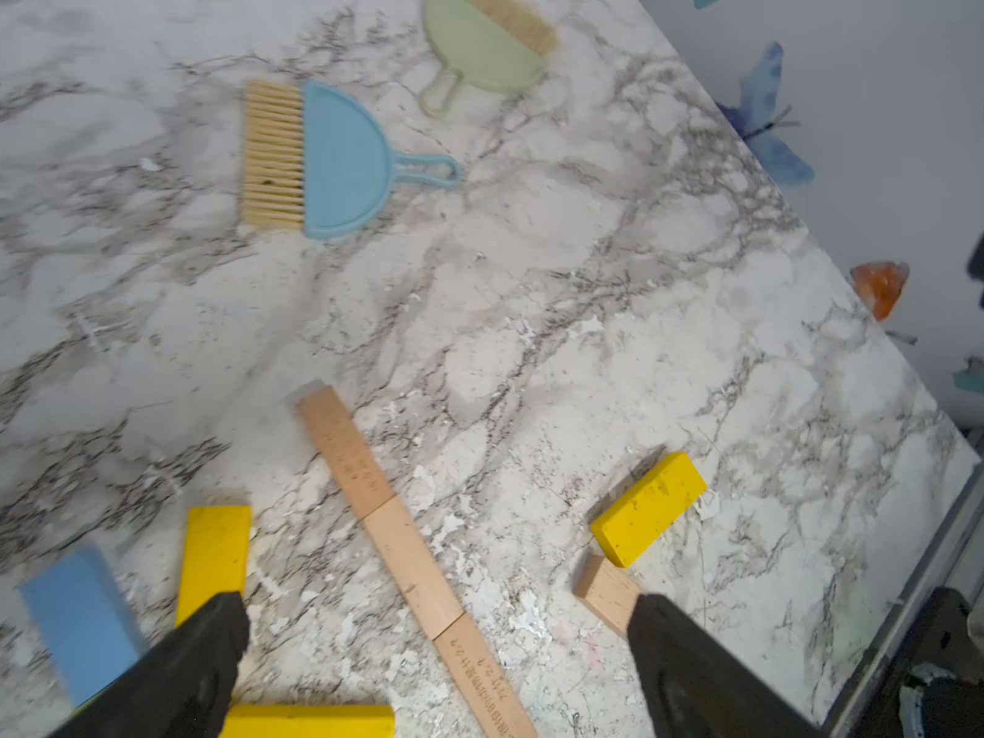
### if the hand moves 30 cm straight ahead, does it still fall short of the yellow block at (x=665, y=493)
no

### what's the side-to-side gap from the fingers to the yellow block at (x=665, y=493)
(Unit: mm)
right: 161 mm

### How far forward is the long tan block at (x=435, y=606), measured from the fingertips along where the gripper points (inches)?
3.8 in

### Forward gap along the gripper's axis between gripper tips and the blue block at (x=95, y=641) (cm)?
6.0 cm

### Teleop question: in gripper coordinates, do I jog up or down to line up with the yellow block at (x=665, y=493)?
down

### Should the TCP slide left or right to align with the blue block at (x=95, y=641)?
left

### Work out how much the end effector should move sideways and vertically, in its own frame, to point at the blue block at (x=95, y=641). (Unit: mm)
left: 162 mm, down: 106 mm

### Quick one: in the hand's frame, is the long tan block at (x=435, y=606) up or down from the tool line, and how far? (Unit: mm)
down: 131 mm

